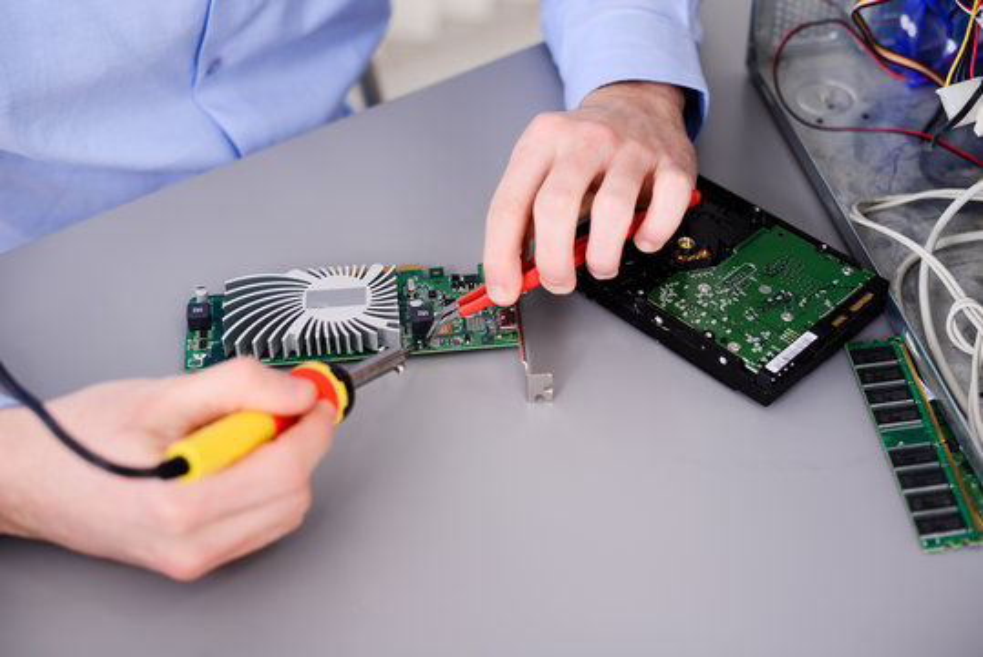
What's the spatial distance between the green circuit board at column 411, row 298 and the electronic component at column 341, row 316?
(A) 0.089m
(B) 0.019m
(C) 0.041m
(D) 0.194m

(C) 0.041m

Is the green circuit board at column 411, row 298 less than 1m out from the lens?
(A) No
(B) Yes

(B) Yes

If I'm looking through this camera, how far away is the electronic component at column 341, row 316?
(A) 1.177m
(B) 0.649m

(B) 0.649m

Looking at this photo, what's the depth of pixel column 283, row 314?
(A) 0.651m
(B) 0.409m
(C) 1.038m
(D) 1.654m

(A) 0.651m

